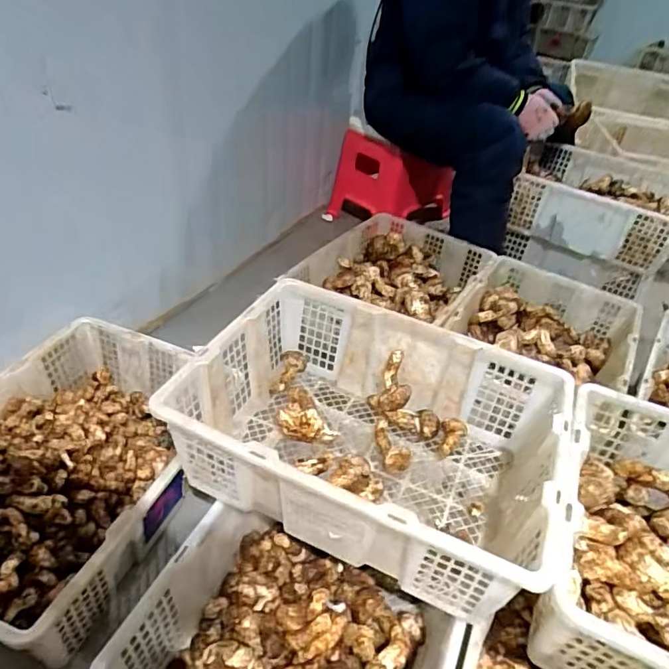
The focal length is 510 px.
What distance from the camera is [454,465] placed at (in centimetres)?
80.7

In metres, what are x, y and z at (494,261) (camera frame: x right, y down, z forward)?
(0.427, -0.196, 1.368)

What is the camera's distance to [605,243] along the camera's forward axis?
4.554ft

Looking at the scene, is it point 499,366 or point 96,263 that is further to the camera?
point 96,263

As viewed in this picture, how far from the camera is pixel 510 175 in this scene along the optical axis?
1.242 m

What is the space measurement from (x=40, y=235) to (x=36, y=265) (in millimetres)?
88

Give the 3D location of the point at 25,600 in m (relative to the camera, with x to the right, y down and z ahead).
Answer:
(-0.410, 0.353, 0.679)

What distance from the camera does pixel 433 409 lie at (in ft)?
2.822

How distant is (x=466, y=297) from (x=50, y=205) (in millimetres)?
908

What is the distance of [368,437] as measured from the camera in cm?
83.7

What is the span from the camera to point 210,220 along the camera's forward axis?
115.2cm

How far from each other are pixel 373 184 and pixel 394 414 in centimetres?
111.8

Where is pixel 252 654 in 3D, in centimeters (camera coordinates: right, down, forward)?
(-10.7, 41.9, 66.9)

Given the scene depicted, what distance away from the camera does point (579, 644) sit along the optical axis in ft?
1.739

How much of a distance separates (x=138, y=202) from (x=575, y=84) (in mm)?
1970

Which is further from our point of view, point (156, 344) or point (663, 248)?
point (663, 248)

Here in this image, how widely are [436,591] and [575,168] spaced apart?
152.8cm

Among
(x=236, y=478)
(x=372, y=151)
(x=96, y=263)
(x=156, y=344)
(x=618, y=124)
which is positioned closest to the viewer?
(x=236, y=478)

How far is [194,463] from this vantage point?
68.9 centimetres

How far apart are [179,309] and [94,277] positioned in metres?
0.204

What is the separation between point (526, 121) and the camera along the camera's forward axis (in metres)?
1.335

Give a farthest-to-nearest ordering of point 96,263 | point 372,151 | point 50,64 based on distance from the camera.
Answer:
point 372,151 → point 96,263 → point 50,64

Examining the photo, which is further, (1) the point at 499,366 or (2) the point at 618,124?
(2) the point at 618,124
